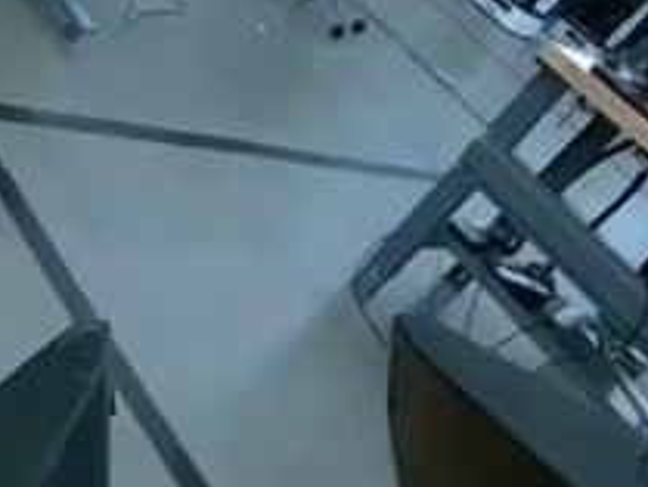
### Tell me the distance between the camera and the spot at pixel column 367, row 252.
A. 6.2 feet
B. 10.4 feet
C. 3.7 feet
B.

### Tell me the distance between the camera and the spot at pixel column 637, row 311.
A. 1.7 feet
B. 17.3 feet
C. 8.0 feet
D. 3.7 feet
C.

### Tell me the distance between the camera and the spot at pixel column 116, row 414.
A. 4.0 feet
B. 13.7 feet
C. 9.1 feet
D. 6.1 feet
D.

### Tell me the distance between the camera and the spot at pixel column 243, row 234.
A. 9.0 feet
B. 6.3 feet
A.

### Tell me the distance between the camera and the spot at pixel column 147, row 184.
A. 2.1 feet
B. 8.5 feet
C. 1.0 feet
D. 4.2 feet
B.

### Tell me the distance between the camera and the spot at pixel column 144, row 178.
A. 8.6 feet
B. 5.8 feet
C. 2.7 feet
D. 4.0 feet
A.

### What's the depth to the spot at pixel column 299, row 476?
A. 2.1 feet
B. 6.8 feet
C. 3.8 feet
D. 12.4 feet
B.

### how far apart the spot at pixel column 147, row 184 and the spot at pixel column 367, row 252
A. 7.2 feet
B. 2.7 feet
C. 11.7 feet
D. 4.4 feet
B.

